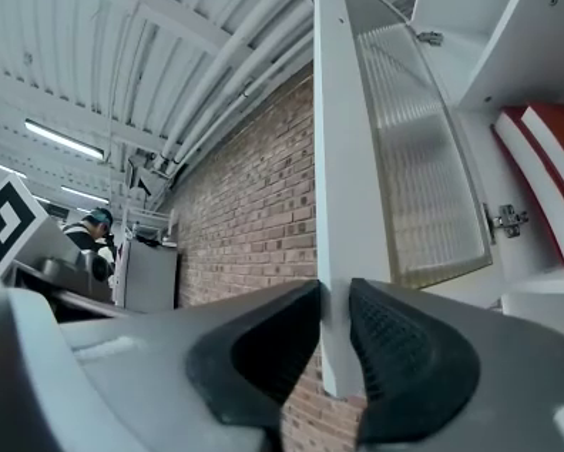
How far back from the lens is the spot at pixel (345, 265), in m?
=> 0.12 metres.
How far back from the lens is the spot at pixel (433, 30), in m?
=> 0.29 metres.
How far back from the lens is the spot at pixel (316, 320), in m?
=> 0.12 metres.
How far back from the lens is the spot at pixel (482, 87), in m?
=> 0.20 metres.
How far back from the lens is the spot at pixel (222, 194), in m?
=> 1.73 metres.
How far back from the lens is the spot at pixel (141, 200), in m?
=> 3.28 metres.
